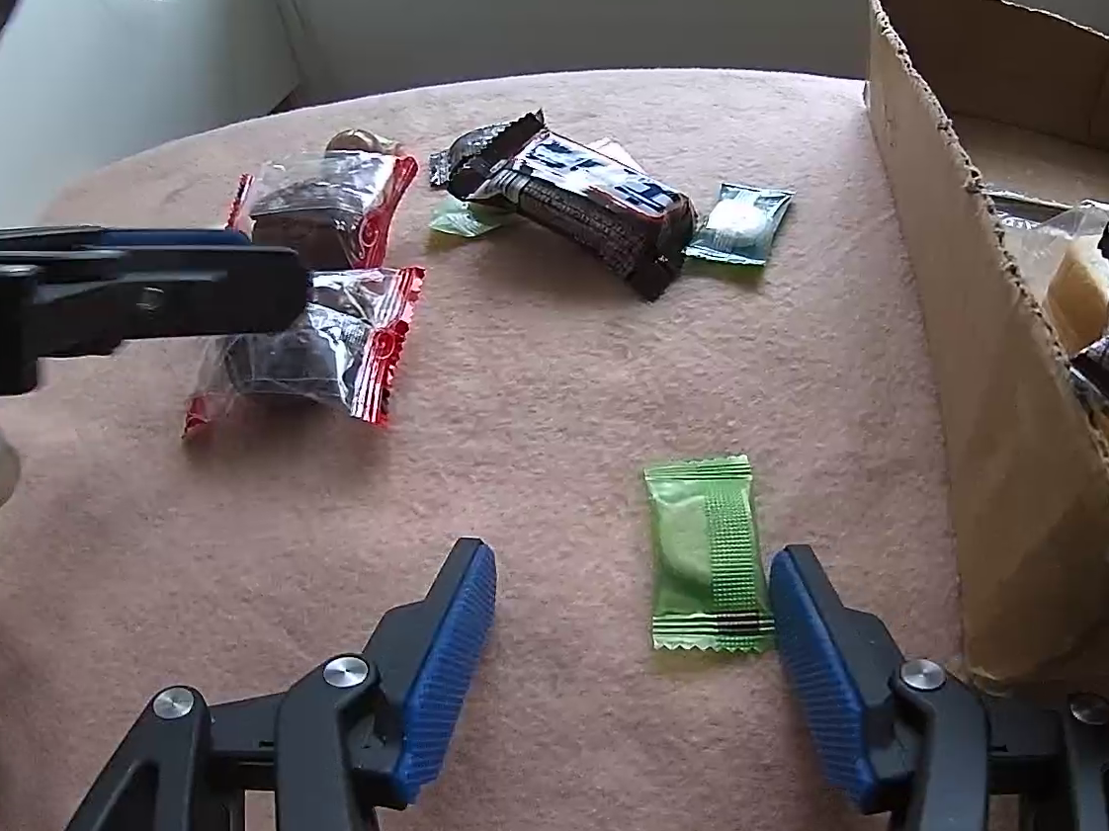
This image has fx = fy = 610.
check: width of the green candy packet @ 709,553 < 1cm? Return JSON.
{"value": false}
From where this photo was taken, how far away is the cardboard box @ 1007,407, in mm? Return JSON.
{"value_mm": 91}
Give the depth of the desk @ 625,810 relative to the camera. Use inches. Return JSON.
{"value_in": 3.8}
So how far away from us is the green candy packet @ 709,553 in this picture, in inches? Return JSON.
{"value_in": 4.9}
